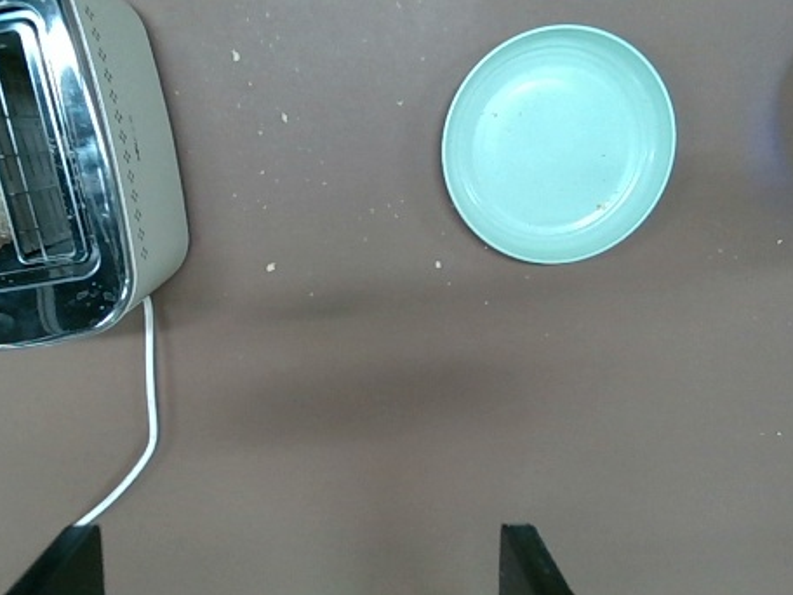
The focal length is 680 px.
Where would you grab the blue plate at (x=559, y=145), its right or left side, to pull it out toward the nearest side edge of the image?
right
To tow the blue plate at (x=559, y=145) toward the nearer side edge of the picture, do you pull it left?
no
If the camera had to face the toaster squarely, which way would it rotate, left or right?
left
